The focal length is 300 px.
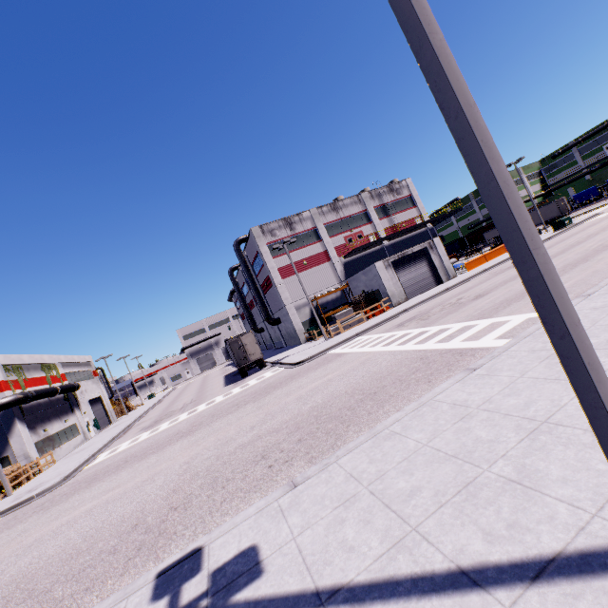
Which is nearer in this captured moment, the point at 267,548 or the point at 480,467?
the point at 480,467

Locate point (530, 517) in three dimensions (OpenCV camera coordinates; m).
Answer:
(2.39, 2.25, 3.21)

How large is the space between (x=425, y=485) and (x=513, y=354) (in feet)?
15.4

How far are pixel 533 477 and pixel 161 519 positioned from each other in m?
8.12

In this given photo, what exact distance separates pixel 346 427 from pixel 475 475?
433cm

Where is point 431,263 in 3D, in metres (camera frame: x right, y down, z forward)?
(13.94, -4.40, 33.16)

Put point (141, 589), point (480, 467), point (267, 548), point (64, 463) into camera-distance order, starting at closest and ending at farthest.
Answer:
point (480, 467), point (267, 548), point (141, 589), point (64, 463)

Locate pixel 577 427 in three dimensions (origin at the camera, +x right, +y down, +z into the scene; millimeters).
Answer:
(3745, 1687, 4168)

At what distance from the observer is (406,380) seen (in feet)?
31.6

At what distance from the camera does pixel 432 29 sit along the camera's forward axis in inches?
99.1

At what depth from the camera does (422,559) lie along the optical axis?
3.28 meters

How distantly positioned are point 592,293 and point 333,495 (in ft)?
32.0

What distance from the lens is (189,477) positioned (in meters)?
9.62

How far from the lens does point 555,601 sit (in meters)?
2.44

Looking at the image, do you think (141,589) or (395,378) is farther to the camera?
(395,378)

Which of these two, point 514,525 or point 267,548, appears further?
point 267,548

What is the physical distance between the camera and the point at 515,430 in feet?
15.2

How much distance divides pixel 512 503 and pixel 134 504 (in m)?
10.4

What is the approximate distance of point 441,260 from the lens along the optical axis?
109 feet

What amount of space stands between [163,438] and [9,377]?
69.0 ft

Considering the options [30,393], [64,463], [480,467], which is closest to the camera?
[480,467]

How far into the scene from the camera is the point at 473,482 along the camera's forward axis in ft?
13.2

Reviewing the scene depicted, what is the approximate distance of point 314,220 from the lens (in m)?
38.4
